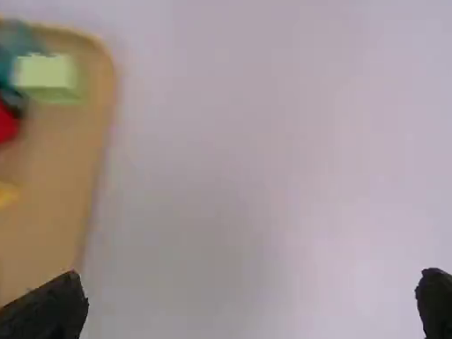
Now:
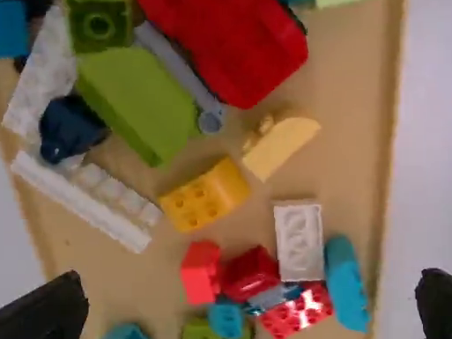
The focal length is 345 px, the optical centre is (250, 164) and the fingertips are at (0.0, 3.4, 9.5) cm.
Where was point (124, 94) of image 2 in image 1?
out of view
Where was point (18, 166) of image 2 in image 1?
out of view
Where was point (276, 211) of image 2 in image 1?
out of view
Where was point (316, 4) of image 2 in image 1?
[19, 87]
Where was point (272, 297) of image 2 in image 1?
out of view
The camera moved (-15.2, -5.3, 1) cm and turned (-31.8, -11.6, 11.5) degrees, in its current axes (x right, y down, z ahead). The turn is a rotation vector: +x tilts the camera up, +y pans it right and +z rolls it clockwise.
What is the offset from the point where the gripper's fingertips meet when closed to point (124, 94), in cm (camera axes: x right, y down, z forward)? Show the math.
Match in image 1: out of view, so can't triangulate
Estimated depth ≈ 16.4 cm
Right of the camera = (x - centre x) × depth / focal length = (124 - 250) × 16.4 / 345 = -6.0 cm
Down from the camera = (y - centre y) × depth / focal length = (94 - 164) × 16.4 / 345 = -3.3 cm
From the fingertips = (right, down, depth) - fingertips = (-6.0, -3.3, 16.4) - (0.0, 3.4, 9.5) = (-6.0, -6.7, 6.9) cm
Is that point where the fingertips would close? no
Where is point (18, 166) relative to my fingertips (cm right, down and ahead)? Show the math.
Match in image 1: out of view, so can't triangulate
Estimated depth ≈ 21.0 cm
Right of the camera ≈ -14.3 cm
Down from the camera ≈ 0.1 cm
From the fingertips = (right, down, depth) - fingertips = (-14.3, 0.1, 21.0) - (0.0, 3.4, 9.5) = (-14.3, -3.3, 11.5) cm
Is that point where the fingertips would close? no
